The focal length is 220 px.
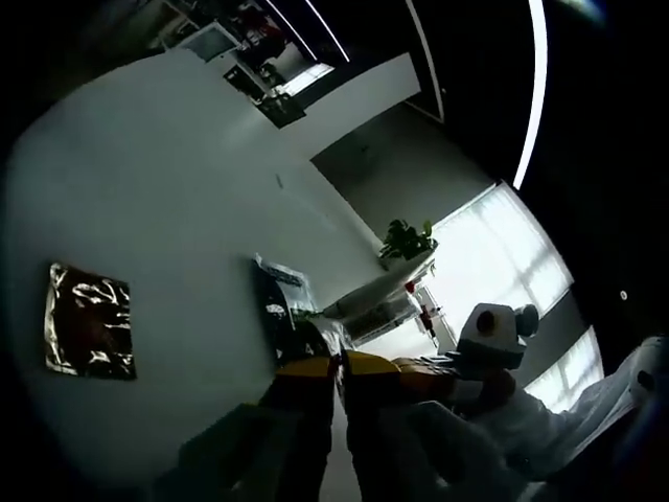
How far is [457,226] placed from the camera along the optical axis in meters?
2.557

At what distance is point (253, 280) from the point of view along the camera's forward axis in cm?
22.1

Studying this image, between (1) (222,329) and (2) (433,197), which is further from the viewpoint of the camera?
(2) (433,197)

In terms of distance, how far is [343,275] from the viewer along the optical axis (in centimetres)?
49.6

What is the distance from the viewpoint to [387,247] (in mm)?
1192

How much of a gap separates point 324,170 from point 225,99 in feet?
10.538

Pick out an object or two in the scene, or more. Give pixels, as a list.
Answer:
- foil sachet (89, 319)

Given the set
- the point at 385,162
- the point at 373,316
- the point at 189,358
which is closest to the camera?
the point at 189,358

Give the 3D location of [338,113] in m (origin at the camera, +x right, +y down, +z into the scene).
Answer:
(-0.007, -1.825, 2.522)

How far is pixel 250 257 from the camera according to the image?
239 mm

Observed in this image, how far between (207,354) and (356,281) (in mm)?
459

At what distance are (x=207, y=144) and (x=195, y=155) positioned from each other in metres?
0.055

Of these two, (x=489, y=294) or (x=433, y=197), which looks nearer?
(x=489, y=294)

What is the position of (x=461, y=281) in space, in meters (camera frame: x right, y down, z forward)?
(1.476, 0.368, 2.343)

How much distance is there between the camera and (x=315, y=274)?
1.207ft

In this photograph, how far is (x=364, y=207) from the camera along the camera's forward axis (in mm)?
3065

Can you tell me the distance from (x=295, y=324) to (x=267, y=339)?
0.049 meters

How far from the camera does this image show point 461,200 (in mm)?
2541
